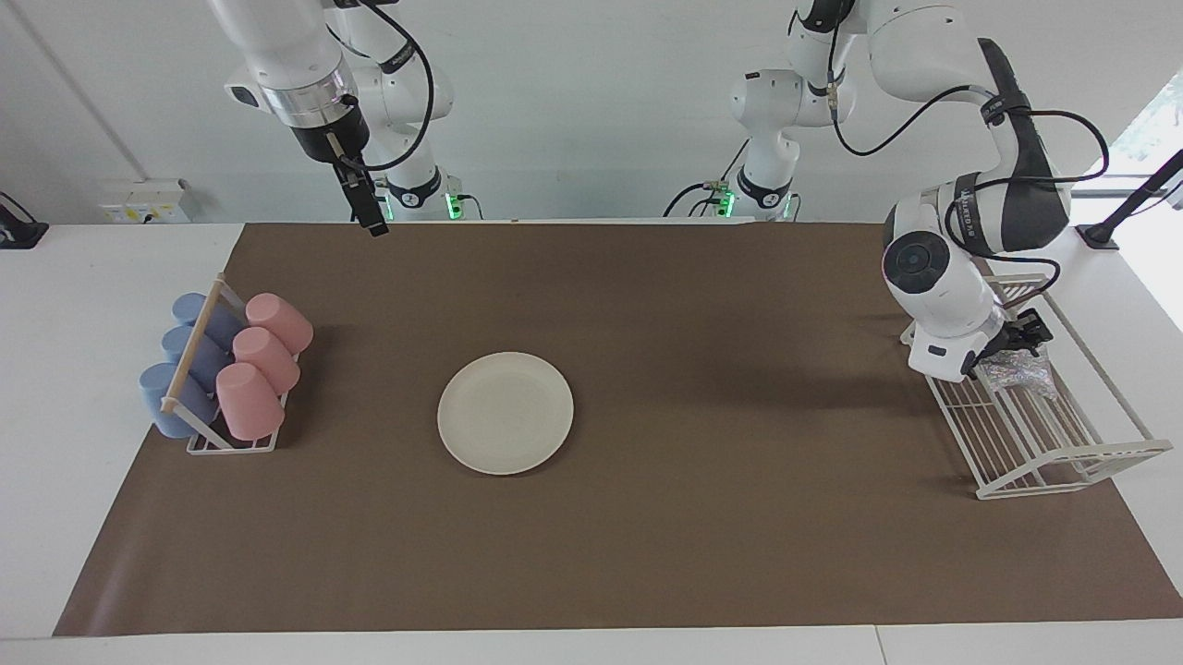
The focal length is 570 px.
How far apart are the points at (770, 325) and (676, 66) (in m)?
0.919
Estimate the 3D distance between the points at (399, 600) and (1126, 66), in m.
2.351
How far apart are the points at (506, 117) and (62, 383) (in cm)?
124.5
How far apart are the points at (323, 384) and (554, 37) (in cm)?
110.8
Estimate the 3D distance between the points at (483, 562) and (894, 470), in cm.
66.8
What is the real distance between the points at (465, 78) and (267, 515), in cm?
126.6
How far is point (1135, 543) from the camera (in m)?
0.871
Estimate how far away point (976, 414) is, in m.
0.987
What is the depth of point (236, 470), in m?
0.905
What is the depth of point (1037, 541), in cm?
87.0
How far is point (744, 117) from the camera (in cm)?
115.4
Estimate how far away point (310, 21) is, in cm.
50.5
